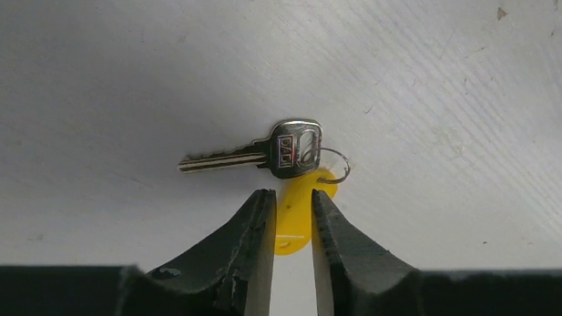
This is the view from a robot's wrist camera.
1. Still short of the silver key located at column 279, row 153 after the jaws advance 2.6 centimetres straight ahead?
No
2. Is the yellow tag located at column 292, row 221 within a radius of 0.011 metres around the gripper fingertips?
No
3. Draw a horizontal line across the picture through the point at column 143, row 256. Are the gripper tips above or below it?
Above
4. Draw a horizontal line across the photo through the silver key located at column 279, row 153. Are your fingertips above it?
No
